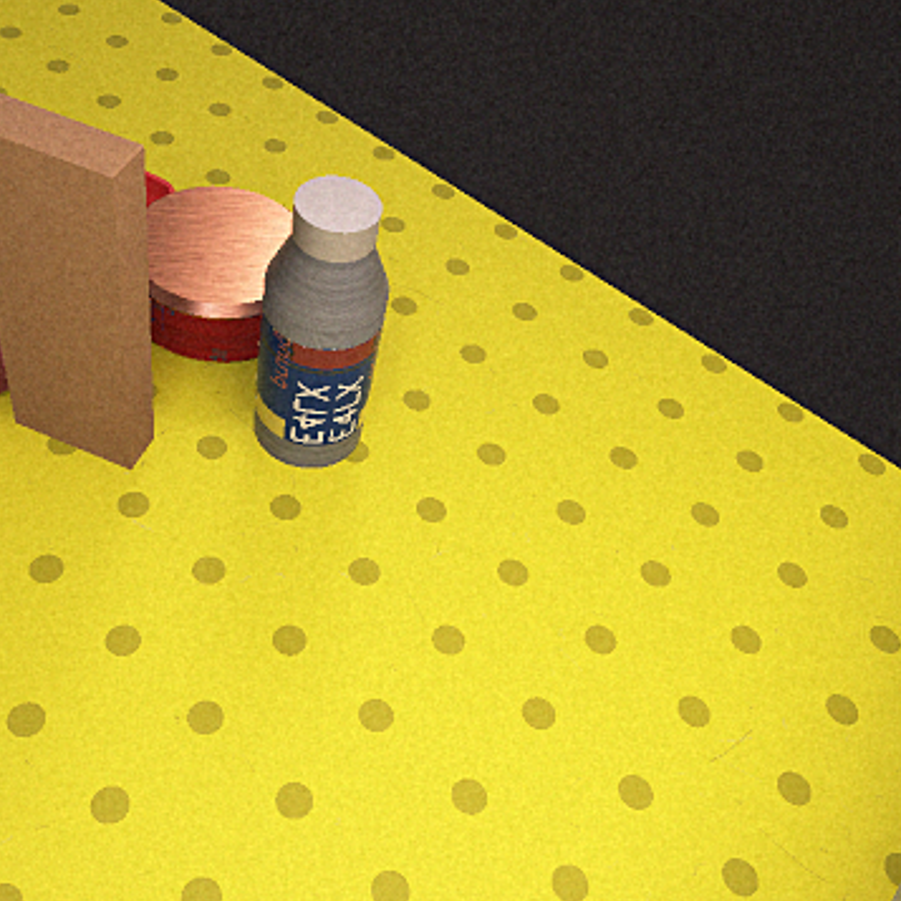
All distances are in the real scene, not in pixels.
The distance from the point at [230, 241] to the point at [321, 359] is 106 millimeters.
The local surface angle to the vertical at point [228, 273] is 90°.
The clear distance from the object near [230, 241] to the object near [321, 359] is 17 millimeters.
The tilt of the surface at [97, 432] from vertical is 0°.
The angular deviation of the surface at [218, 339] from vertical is 0°.
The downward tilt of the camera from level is 50°.
